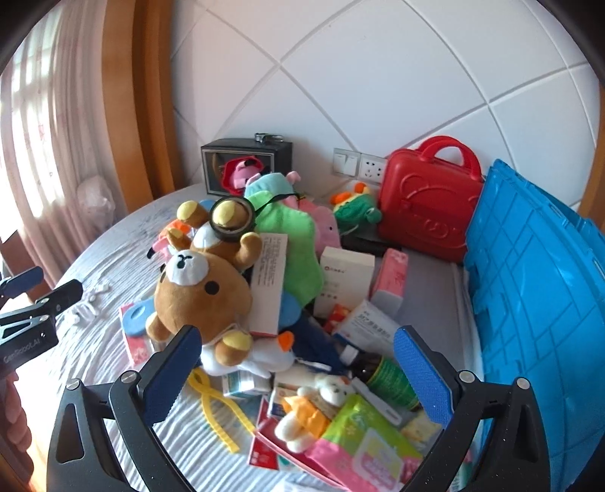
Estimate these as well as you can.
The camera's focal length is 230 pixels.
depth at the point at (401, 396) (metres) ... 0.251
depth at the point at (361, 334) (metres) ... 0.301
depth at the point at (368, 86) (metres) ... 0.469
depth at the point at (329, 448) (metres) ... 0.168
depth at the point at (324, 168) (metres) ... 0.669
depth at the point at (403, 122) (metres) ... 0.495
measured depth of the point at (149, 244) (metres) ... 0.540
